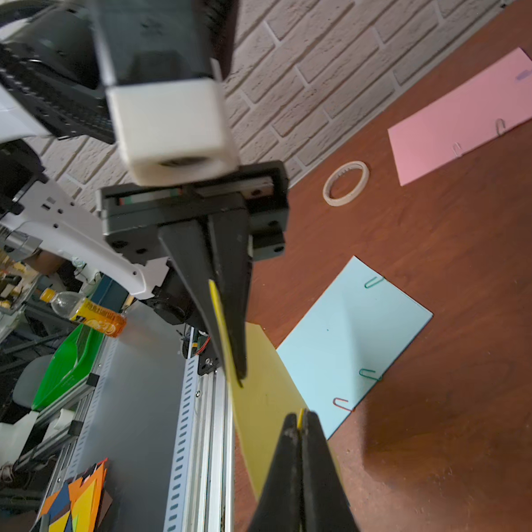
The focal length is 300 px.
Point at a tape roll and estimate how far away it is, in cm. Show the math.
Location: (334, 202)
Endpoints: (327, 202), (365, 164)
Apparent size = sqrt((365 - 327)^2 + (202 - 164)^2) = 54 px
Physical size: about 9.2 cm
Depth = focal length * physical size / apparent size = 300 * 9.2 / 54 = 51.1 cm
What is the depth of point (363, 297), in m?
0.392
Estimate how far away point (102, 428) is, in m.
0.644
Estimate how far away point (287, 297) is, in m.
0.487
